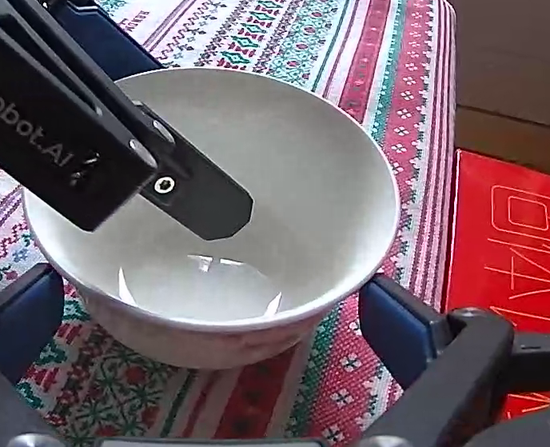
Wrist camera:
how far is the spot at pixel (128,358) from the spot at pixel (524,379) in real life 0.127 meters
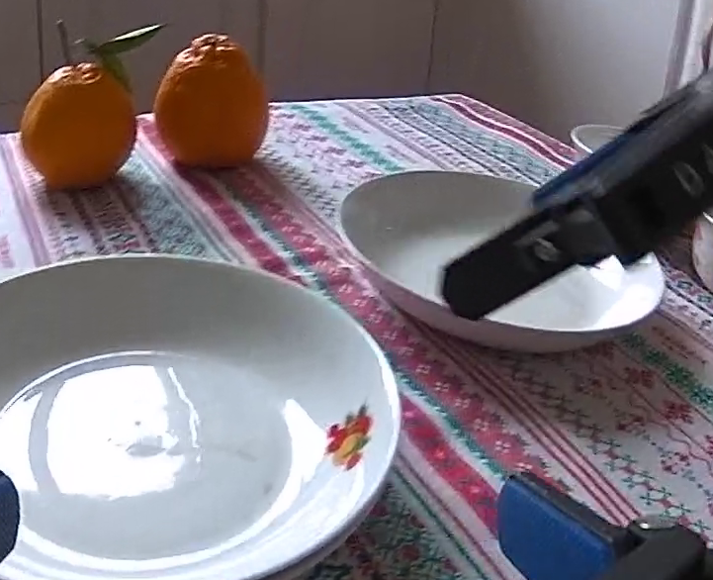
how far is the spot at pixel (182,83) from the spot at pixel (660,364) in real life 0.342 meters
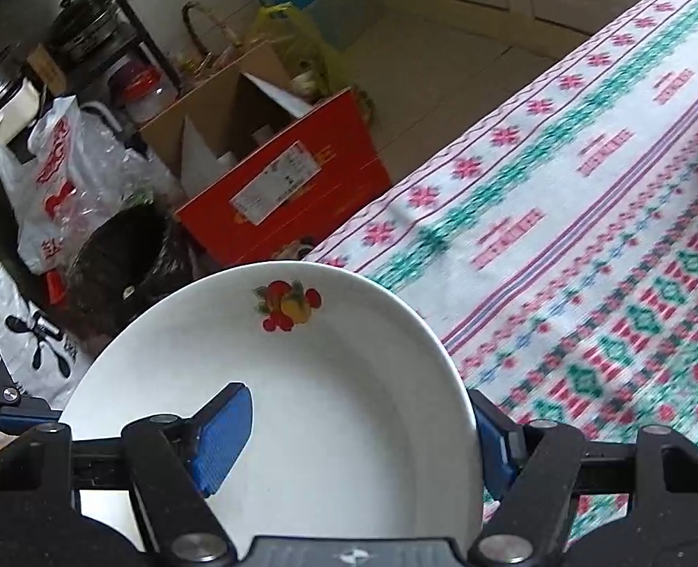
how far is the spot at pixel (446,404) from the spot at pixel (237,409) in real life 0.054 meters
